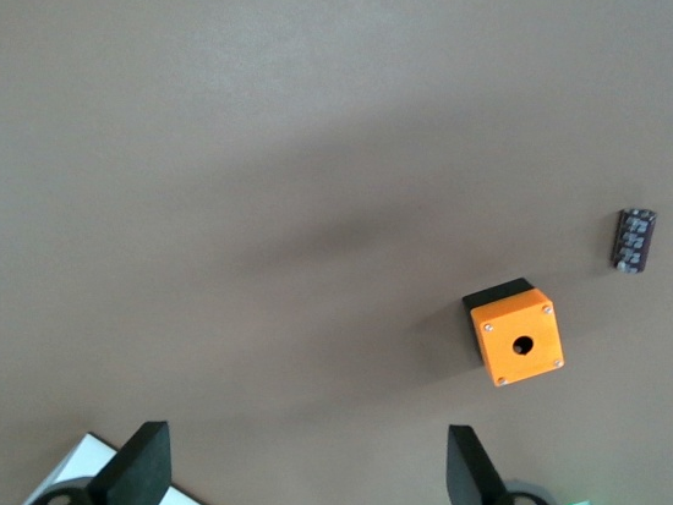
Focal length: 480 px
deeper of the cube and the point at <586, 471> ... the point at <586, 471>
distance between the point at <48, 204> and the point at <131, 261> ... 93mm
